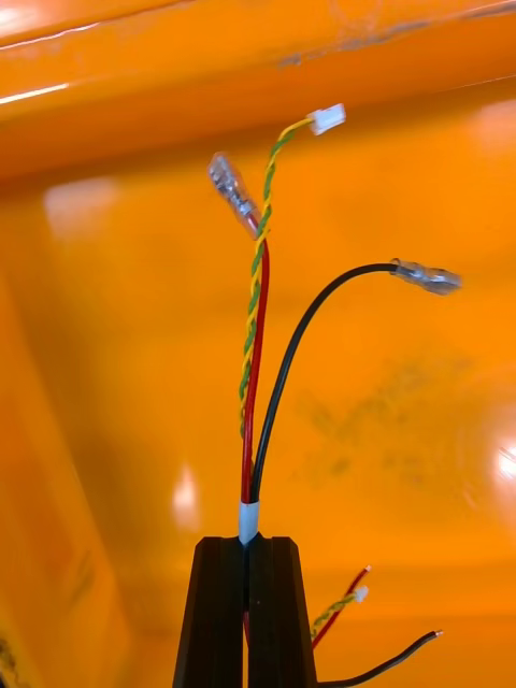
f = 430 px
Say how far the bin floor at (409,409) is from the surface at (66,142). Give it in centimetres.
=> My estimate is 17.9 cm.
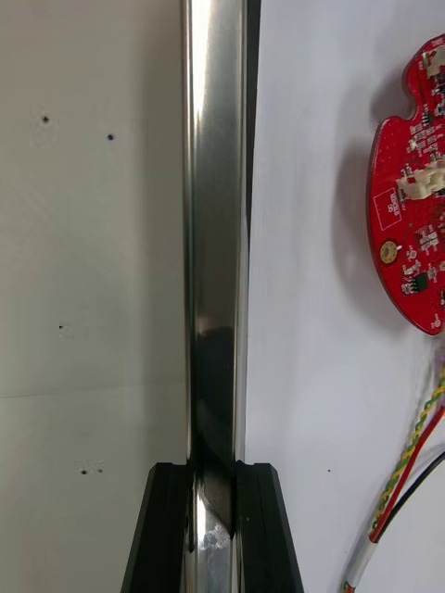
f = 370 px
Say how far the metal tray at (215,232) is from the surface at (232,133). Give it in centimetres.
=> My estimate is 2.1 cm.
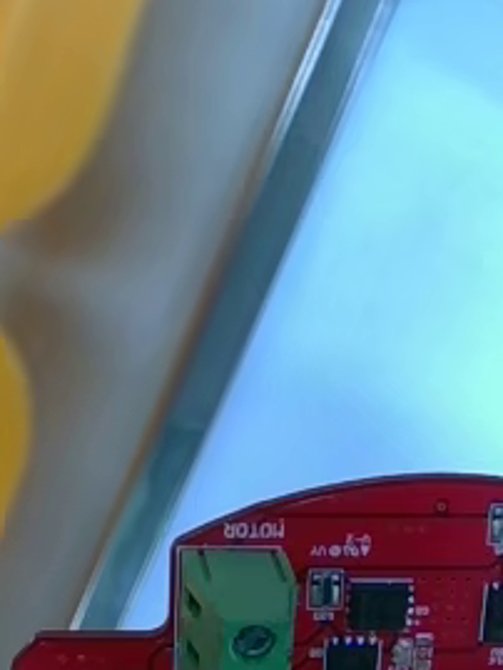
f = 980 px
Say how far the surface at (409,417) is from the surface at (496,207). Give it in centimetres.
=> My estimate is 5.3 cm.
